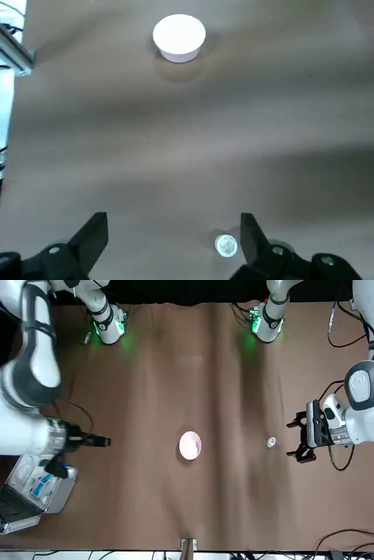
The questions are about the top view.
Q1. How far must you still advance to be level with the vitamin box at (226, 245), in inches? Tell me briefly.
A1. 7.8 inches ahead.

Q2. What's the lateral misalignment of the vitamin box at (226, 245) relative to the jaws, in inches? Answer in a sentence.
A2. My estimate is 2.7 inches right.

